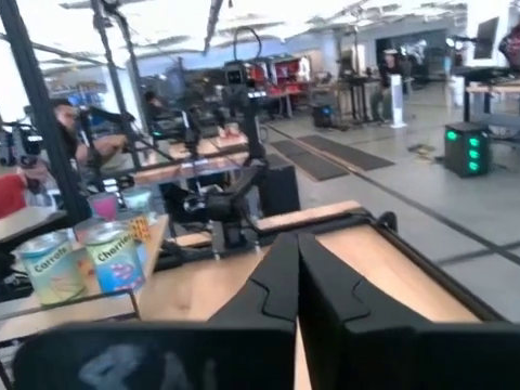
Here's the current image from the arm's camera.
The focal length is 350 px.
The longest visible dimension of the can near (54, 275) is 103 mm.
